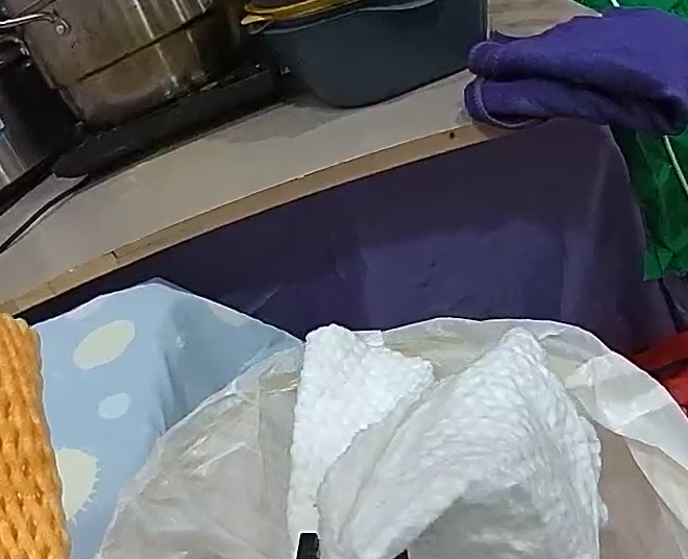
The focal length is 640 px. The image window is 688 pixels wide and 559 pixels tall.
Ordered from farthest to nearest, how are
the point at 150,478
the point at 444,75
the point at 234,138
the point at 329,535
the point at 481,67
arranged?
1. the point at 234,138
2. the point at 444,75
3. the point at 481,67
4. the point at 150,478
5. the point at 329,535

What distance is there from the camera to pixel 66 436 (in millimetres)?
382

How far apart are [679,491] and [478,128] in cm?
33.5

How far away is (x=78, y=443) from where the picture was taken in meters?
0.375

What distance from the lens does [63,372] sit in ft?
1.469

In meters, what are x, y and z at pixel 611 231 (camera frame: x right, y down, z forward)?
(0.274, -0.058, 0.629)

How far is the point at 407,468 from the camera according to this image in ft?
0.374

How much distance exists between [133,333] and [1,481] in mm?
339

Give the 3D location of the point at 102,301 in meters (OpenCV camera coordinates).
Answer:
(-0.205, 0.014, 0.525)

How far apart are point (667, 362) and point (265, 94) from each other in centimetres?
55.9

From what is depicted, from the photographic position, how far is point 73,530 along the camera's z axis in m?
0.315

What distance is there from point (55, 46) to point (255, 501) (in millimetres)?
561

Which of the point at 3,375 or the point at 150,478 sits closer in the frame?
the point at 3,375

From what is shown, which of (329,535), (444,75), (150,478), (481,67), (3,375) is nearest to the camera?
(329,535)

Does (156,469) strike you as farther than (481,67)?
No

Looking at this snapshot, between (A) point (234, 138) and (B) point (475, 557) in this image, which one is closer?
(B) point (475, 557)

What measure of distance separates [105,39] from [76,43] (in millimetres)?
33

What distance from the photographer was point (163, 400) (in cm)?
40.2

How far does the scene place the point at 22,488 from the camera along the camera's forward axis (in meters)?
0.133

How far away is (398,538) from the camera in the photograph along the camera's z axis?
0.103 m

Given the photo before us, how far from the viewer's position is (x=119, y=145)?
0.686 metres

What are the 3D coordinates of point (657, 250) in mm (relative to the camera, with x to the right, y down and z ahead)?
(330, -41, 631)

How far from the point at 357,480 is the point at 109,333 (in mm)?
399
